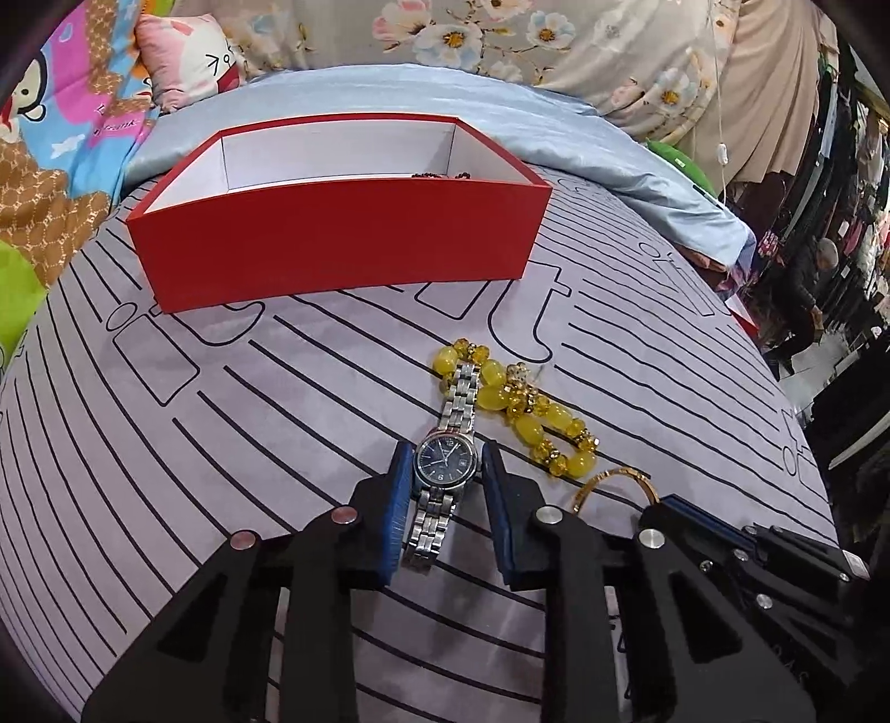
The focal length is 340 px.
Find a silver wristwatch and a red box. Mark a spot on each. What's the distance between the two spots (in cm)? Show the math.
Silver wristwatch: at (446, 460), depth: about 11.9 cm
Red box: at (316, 202), depth: about 13.5 cm
Gap in the image plane: about 12.2 cm
Depth gap = 13.5 - 11.9 = 1.6 cm
Straight-line distance = sqrt(gap in the image plane^2 + depth gap^2) = sqrt(12.2^2 + 1.6^2) = 12.3 cm
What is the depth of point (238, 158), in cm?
23.1
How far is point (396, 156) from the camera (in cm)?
28.3
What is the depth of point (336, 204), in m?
0.139
